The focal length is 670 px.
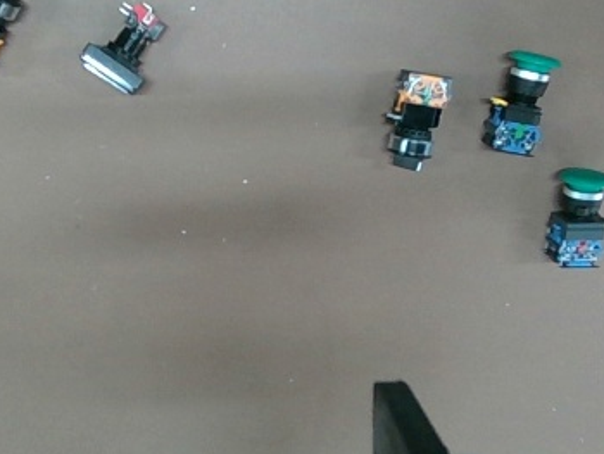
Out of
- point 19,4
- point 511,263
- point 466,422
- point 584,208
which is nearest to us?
point 19,4

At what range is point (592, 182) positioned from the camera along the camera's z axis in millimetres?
559

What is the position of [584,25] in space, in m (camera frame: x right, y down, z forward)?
(0.221, -0.160, 0.543)

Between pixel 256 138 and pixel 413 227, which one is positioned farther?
pixel 413 227

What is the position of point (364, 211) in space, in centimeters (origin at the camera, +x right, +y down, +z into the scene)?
(5.1, -1.4, 57.3)

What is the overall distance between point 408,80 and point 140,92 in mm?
209

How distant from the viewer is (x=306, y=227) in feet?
1.88

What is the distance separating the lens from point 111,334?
1.912 ft

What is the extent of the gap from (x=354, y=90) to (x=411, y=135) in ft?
0.19

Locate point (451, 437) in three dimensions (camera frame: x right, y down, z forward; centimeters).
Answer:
(13.5, 19.3, 65.7)

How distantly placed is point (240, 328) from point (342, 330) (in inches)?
3.53

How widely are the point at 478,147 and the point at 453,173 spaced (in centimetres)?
2.9

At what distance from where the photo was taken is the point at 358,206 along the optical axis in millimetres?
571

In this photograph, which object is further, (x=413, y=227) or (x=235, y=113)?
(x=413, y=227)

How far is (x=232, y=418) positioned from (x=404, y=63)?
1.149 feet

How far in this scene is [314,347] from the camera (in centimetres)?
61.0

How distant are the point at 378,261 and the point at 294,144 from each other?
5.02 inches

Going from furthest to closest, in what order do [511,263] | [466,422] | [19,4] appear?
[466,422], [511,263], [19,4]

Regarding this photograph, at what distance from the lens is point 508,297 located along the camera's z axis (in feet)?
2.02

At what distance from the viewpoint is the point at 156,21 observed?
1.587 ft

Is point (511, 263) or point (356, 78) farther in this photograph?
point (511, 263)

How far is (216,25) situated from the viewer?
50.7 centimetres

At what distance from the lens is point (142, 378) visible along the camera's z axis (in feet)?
1.97
